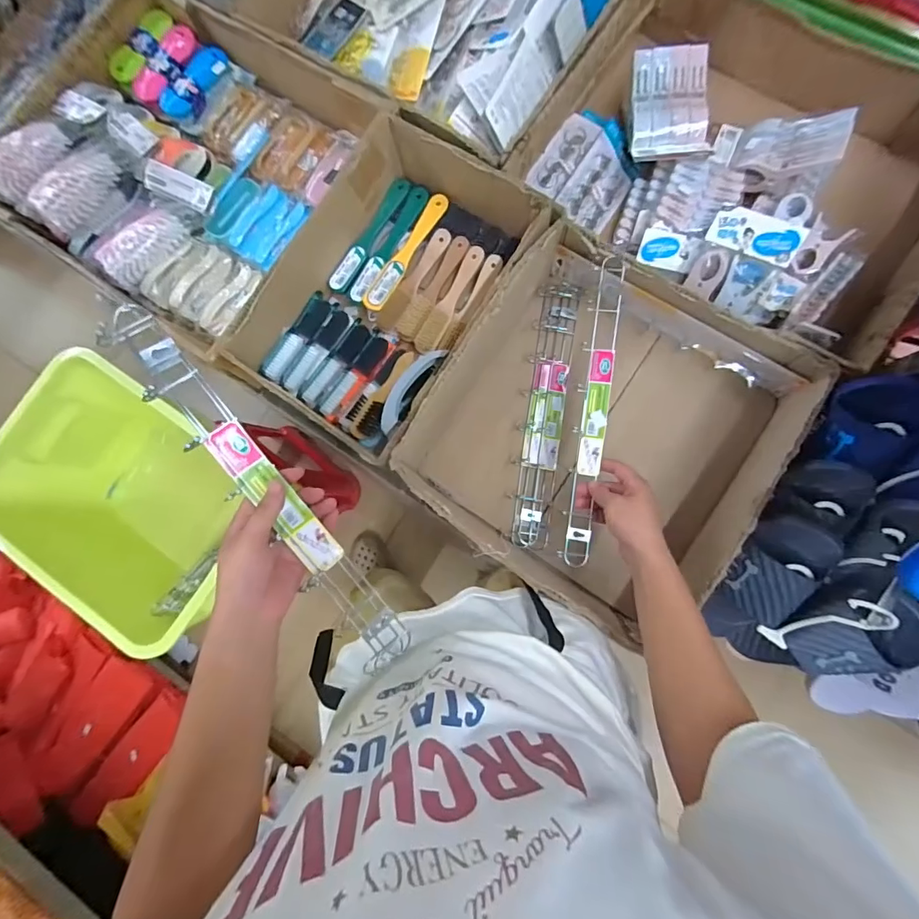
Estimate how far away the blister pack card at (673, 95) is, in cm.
72.7
